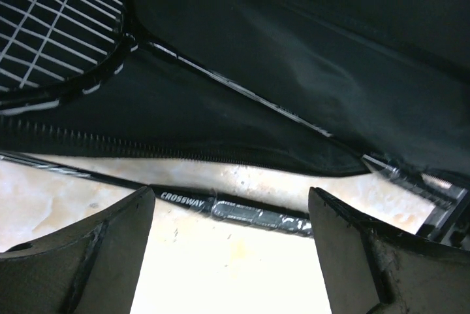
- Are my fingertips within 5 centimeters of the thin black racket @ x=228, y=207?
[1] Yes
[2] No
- [2] No
